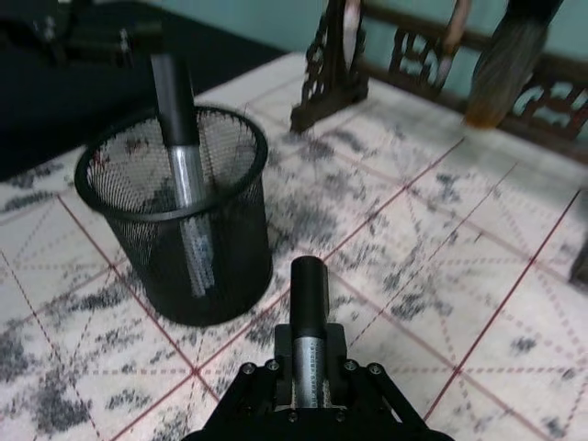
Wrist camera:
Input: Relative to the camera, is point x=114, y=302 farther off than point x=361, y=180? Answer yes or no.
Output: No
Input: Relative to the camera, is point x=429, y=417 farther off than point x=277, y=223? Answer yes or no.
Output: No
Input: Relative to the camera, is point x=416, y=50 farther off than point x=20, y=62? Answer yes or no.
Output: No
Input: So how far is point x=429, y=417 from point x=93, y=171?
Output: Roughly 204 millimeters
